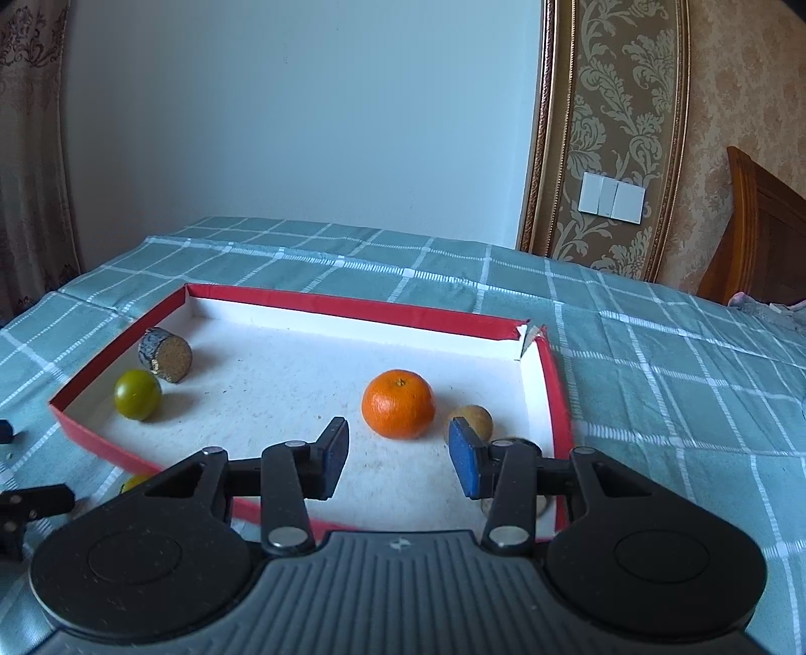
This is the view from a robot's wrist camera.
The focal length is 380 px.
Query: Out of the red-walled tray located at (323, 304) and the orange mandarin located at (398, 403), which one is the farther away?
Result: The red-walled tray.
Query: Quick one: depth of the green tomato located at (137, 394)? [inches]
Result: About 7.8in.
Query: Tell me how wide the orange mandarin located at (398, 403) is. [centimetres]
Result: About 4.3cm.
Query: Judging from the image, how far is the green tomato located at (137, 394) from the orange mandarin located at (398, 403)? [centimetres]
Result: About 16.9cm.
